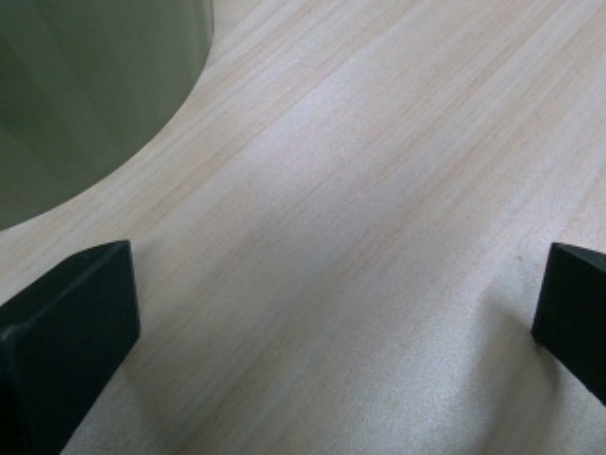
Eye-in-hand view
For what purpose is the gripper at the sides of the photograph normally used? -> It is normally used to grasp and hold objects.
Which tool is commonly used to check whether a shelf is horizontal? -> A spirit level is commonly used to check whether a shelf is horizontal.
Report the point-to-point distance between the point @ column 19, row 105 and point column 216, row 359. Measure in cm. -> Approx. 6.8cm
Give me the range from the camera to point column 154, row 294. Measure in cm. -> Approx. 10.0cm
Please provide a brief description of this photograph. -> The photograph shows a pale, wood-grained surface with a rounded greyish-green object at the upper left and a dark gripper finger on either side.
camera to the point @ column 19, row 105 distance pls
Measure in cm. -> Approx. 8.3cm
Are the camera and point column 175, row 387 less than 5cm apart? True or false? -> False
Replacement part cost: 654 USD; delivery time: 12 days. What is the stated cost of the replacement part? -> The stated cost of the replacement part is 654 USD.
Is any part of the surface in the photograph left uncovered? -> Yes, most of it.
